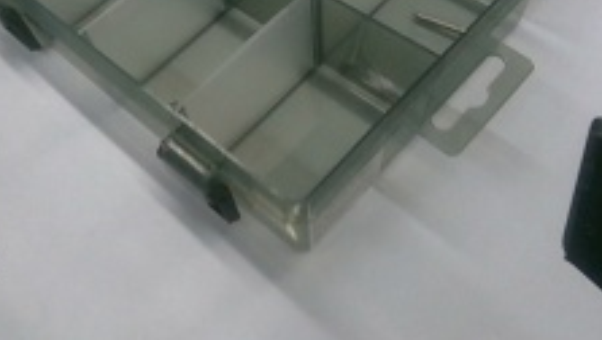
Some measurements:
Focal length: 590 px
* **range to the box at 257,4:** 226mm
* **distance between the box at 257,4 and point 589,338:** 157mm
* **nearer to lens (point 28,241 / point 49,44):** point 28,241
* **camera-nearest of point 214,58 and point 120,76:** point 120,76
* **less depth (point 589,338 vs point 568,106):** point 589,338
